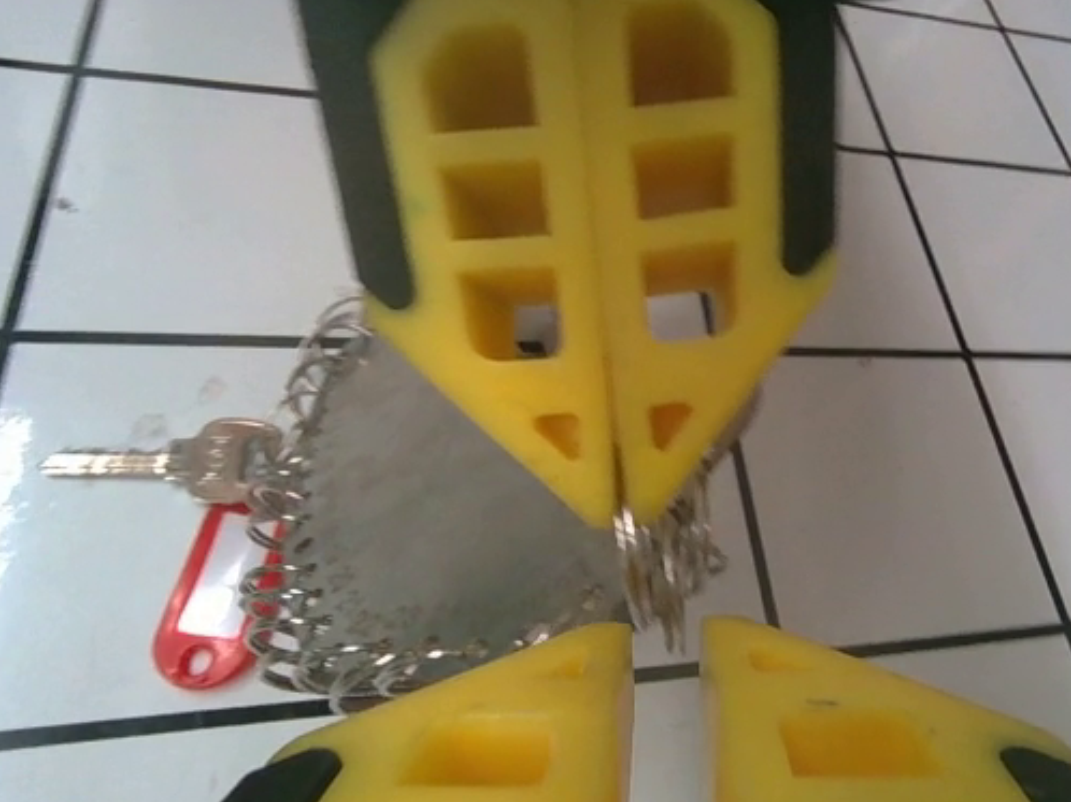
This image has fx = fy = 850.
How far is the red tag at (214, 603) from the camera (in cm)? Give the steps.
Physical size ~ 4.4 cm
Endpoints: (193, 689), (239, 506)
Size in the image = sqrt((239 - 193)**2 + (689 - 506)**2) = 189 px
Depth = focal length * physical size / size in the image = 850 * 4.4 / 189 = 19.8 cm
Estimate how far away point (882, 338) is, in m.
0.305
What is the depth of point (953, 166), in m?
0.369
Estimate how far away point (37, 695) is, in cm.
18.3
